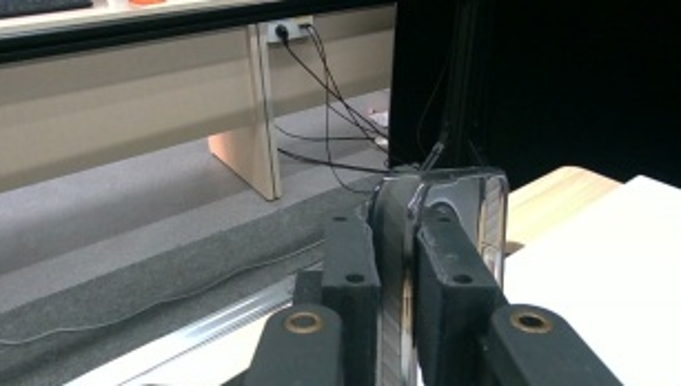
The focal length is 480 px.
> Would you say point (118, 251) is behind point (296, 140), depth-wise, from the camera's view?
No
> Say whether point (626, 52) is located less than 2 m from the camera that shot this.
Yes
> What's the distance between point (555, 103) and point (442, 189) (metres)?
1.35 m
